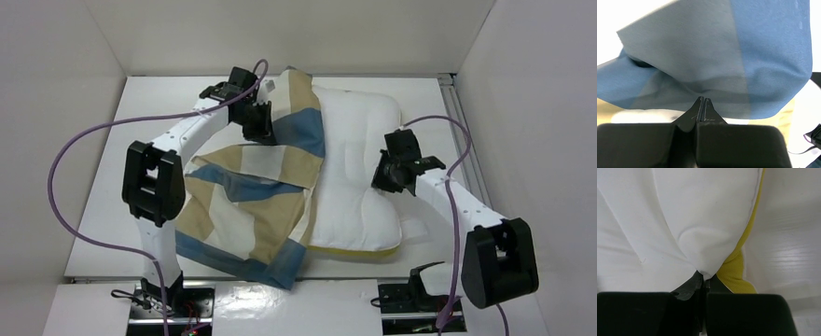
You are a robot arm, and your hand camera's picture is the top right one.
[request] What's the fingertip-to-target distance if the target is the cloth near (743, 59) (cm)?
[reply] My estimate: 7.8 cm.
